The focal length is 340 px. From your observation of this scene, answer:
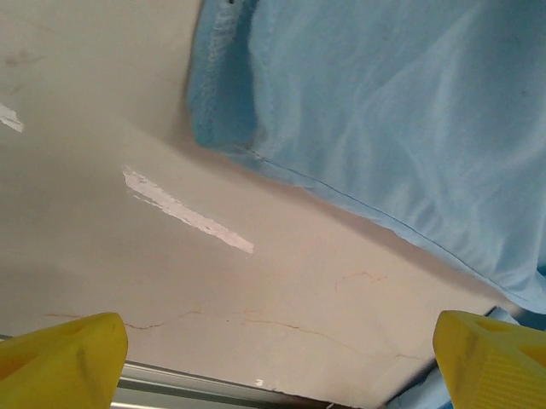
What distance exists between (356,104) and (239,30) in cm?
4.9

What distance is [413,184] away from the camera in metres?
0.148

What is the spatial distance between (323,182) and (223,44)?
0.201 ft

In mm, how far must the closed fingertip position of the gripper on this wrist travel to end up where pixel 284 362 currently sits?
137

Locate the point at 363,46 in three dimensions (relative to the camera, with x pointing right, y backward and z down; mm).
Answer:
(31, -116, -55)

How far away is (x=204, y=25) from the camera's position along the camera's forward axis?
0.096 m

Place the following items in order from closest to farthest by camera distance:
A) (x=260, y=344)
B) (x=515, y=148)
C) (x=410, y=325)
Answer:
(x=515, y=148) < (x=260, y=344) < (x=410, y=325)

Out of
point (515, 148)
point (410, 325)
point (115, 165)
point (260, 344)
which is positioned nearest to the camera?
point (115, 165)

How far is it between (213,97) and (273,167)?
0.102 ft

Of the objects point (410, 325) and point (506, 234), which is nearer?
point (506, 234)

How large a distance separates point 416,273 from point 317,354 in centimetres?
8.4

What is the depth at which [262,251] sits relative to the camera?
6.09 inches

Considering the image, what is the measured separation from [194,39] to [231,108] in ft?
0.075

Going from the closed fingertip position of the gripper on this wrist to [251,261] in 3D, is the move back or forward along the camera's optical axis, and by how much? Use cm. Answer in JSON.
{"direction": "forward", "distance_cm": 6.2}

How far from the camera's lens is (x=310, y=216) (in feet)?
0.503

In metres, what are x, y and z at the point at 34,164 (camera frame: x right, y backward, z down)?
(-0.074, -0.102, -0.012)

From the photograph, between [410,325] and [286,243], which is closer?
[286,243]

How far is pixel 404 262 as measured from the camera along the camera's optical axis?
19.9cm

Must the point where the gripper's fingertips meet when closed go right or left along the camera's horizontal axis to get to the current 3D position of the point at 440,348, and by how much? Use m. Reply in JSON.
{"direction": "right", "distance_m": 0.044}

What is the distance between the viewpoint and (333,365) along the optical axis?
9.33 inches

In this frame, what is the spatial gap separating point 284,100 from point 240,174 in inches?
1.39

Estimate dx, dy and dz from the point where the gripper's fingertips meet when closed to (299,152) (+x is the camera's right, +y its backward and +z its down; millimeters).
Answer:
(8, -27, -53)

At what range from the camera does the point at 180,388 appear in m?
0.189

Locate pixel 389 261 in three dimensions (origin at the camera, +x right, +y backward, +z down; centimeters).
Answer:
(6.7, -19.3, 3.3)

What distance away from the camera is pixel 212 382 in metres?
0.197

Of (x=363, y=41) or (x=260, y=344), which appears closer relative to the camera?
(x=363, y=41)

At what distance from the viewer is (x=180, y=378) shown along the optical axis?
18.4 centimetres
